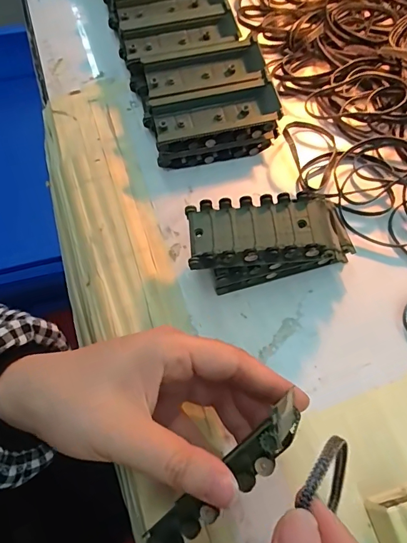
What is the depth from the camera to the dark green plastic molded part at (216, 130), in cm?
33.6
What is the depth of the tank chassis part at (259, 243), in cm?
28.4
